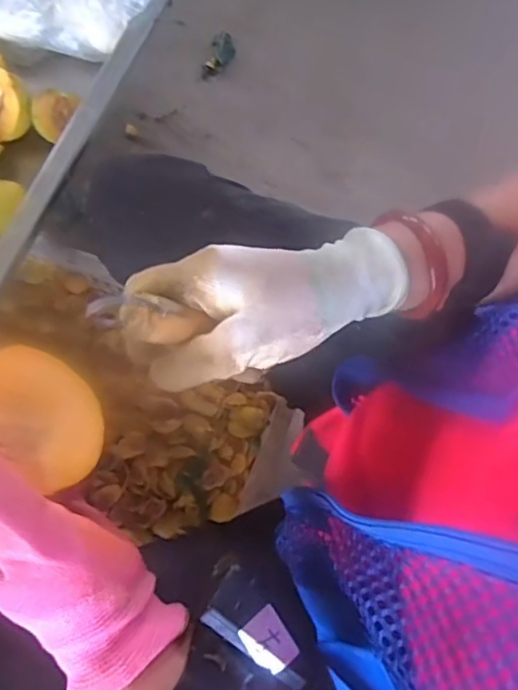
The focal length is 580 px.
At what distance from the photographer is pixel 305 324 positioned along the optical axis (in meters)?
0.305

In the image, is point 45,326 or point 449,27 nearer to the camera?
point 45,326

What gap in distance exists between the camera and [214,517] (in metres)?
0.727

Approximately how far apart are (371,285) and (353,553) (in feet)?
0.453

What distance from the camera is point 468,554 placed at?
242mm

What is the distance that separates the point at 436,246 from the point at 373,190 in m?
0.745

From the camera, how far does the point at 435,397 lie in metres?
0.336

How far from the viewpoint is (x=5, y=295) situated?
719mm

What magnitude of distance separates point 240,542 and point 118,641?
28.6cm

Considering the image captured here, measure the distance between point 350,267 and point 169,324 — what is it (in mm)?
102

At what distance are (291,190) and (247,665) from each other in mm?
851

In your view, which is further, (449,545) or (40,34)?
(40,34)

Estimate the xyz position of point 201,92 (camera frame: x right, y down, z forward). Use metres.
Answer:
(-0.105, -0.467, 1.033)

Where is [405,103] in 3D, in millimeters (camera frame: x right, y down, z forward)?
(268, -442, 1026)

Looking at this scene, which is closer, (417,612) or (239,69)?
(417,612)

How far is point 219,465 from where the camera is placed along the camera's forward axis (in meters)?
0.742

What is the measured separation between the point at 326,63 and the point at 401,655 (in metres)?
0.996

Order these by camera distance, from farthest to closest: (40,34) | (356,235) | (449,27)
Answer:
1. (449,27)
2. (40,34)
3. (356,235)

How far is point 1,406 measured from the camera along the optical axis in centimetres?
27.3

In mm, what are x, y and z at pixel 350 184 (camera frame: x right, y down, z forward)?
(167, -294, 1040)

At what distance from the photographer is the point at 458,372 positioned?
33.5 cm

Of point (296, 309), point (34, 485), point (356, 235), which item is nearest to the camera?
point (34, 485)

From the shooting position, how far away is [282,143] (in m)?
1.028
